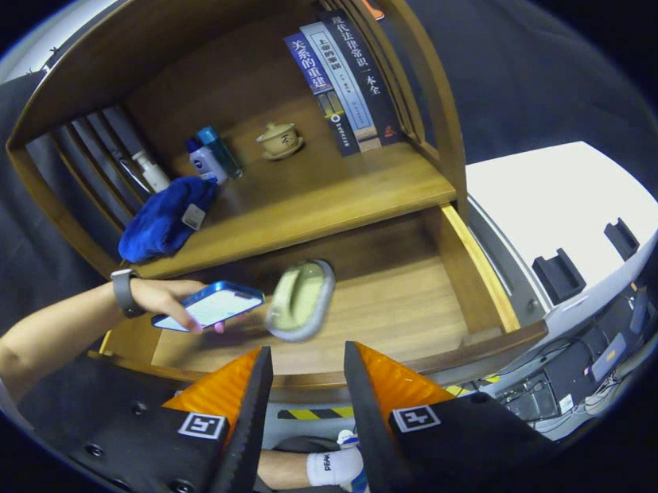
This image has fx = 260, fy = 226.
Under 23 cm from the camera, the brush seen at [299, 300]? Reply YES or NO. Answer: NO.
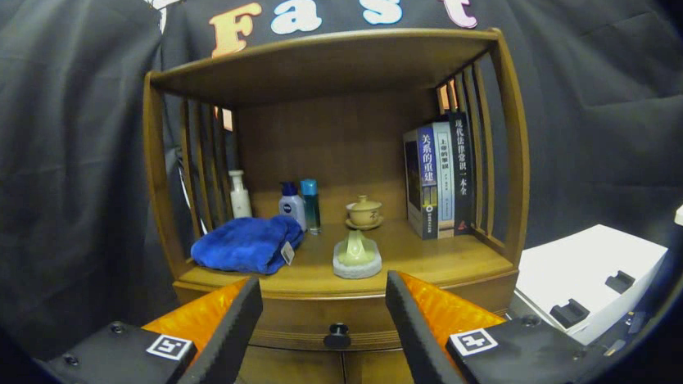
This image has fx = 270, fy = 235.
Under 20 cm from the camera, the drawer seen at [302, 325]? Reply YES or NO. Answer: NO.
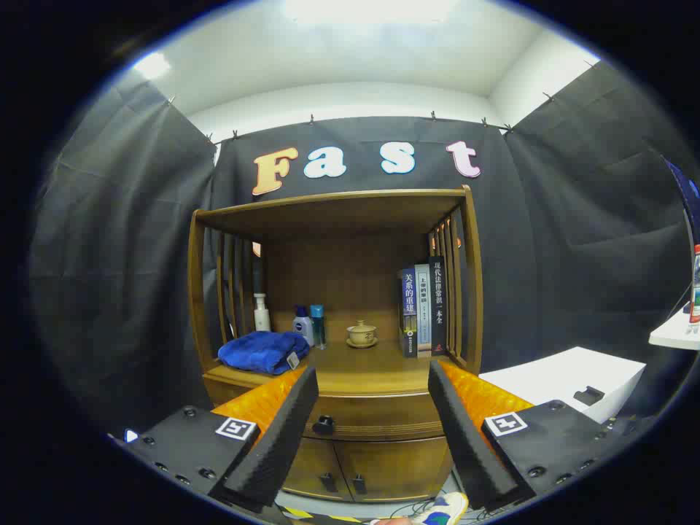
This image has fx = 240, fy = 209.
Under 29 cm from the camera, the small blue-capped bottle seen at [302, 324]? Reply YES or NO. Answer: NO.
